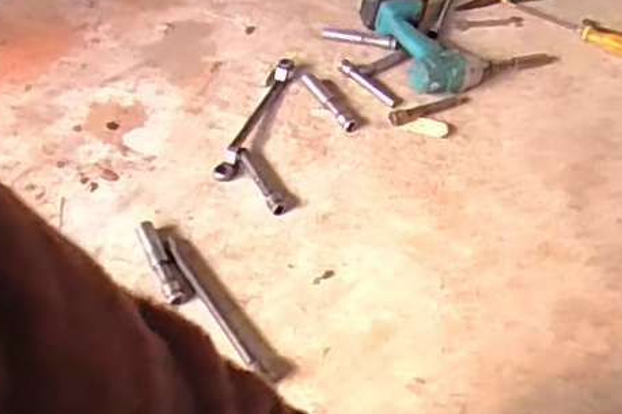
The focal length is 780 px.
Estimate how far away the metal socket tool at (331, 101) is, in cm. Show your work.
Edge pixels: (301, 70), (355, 131)
Actual size parallel to the image plane ≈ 13.0 cm
Size in pixels = √((355 - 301)² + (131 - 70)²) = 81 px
Depth = focal length · actual size / size in pixels = 780 · 13.0 / 81 = 125.2 cm
